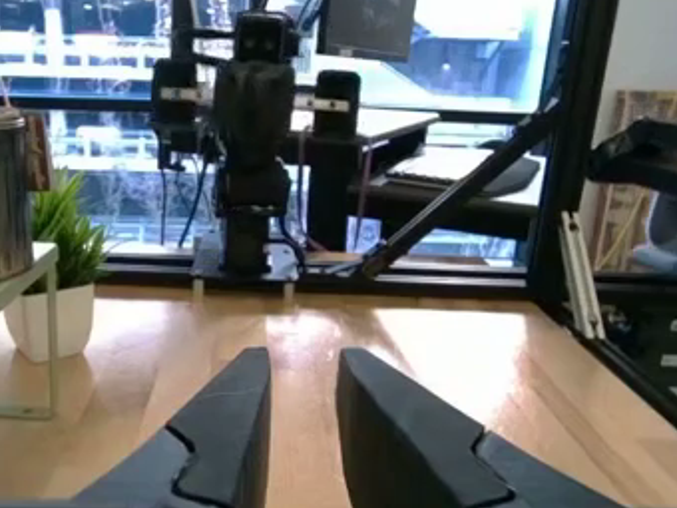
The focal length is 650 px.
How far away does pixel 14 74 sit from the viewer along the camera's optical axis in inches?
125.81

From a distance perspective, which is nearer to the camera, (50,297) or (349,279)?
(50,297)

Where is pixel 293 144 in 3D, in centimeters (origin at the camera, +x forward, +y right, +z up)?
(64.4, -4.7, 10.9)

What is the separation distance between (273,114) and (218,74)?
6.5 centimetres

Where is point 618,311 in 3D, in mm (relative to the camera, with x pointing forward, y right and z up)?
(844, 336, -71)

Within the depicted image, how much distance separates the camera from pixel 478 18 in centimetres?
339.1

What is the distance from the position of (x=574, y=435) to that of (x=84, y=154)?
3.317 meters

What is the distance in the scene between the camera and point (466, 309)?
30.74 inches

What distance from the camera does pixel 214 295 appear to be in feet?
2.460

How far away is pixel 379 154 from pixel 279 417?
0.812m

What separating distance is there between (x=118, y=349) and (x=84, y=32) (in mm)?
3074

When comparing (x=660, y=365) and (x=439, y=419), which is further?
(x=660, y=365)

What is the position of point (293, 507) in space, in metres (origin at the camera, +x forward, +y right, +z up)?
(0.402, -0.029, -0.159)

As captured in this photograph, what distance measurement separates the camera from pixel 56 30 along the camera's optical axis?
3159mm

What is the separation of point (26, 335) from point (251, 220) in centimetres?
29.9

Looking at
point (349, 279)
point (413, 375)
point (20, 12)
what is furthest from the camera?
point (20, 12)

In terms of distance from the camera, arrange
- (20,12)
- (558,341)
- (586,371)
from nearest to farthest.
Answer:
(586,371) → (558,341) → (20,12)

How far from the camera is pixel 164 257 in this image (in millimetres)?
818

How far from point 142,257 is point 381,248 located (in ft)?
1.001

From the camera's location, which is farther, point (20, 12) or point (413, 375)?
point (20, 12)

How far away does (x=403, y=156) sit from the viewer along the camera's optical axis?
137.2 centimetres

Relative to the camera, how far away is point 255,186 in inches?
28.61

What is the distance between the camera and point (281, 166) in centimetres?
72.4
